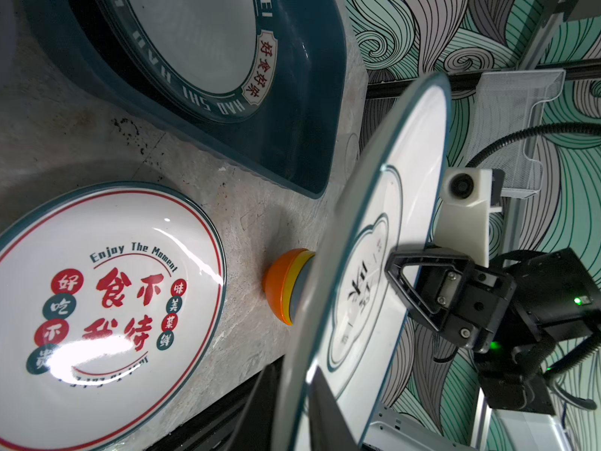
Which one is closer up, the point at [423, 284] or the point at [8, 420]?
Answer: point at [8, 420]
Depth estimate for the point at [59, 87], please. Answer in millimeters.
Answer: 161
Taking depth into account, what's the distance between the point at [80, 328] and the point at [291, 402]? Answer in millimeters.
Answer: 201
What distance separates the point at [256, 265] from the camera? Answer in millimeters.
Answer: 383
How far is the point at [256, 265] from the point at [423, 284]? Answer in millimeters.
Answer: 237
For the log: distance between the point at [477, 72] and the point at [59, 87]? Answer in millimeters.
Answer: 893
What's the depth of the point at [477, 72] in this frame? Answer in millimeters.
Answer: 712
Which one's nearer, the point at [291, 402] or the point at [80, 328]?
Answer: point at [291, 402]
